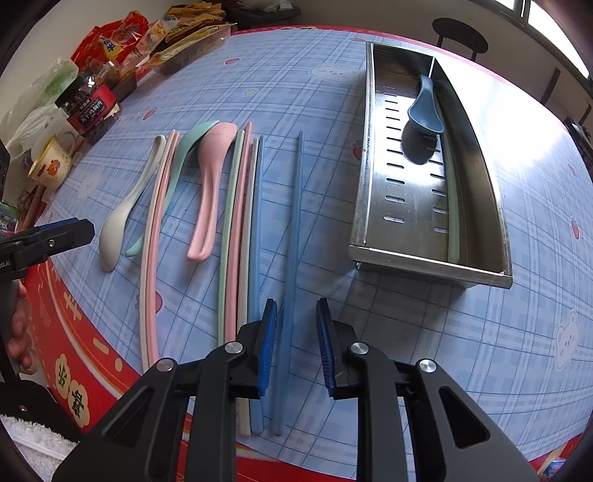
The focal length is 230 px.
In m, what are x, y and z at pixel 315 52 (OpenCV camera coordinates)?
(0.031, -0.297, 0.254)

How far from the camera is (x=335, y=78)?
8.51 inches

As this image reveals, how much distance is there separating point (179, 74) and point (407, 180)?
440 mm

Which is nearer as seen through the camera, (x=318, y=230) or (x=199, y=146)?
(x=318, y=230)

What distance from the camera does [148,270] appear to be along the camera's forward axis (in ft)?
0.462

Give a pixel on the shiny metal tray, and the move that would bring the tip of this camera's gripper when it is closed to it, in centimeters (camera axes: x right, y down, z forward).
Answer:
[478, 276], offset (9.0, -2.2, -4.3)

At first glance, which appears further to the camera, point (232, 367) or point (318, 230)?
point (318, 230)

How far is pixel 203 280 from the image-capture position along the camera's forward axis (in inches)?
5.81

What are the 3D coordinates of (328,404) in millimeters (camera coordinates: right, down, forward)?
(20, 92, 110)

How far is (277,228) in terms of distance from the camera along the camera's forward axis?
154 millimetres

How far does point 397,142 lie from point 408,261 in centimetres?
12.7

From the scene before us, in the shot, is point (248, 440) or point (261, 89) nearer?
point (248, 440)

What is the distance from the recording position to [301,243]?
0.148 meters

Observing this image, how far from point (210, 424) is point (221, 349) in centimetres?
3.4

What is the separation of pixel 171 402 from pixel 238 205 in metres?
0.134

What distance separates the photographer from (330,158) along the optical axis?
0.170 metres

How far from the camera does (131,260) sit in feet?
0.538

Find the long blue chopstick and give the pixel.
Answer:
[294, 230]

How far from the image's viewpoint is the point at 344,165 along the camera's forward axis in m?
0.166
